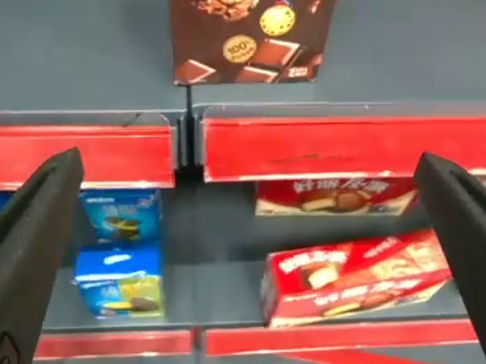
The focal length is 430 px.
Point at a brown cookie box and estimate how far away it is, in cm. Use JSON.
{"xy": [254, 5], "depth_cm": 24.7}
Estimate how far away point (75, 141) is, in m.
0.266
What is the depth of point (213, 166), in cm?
29.2
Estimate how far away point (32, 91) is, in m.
0.272
